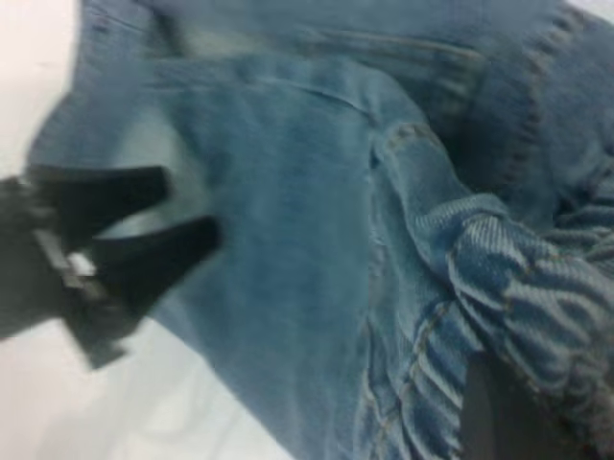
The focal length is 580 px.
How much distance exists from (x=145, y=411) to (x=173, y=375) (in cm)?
4.5

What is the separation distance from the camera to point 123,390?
44.4 cm

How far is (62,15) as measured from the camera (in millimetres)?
516

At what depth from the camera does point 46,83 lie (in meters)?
0.539

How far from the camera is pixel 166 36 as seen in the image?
16.15 inches

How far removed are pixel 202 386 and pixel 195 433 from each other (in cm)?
3.2

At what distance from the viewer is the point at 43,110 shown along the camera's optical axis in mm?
541

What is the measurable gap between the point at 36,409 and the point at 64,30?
0.345 m

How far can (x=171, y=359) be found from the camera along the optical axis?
1.315 feet

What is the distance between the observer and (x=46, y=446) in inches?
20.97

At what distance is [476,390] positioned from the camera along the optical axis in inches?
4.25

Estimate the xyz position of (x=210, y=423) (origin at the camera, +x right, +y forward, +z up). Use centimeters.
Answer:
(-5.7, 37.0, -11.9)

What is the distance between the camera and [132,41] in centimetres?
42.4

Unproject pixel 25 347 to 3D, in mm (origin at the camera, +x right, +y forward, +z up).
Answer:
(-267, 570, -109)

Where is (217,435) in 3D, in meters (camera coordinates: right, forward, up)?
(-0.052, 0.365, -0.125)
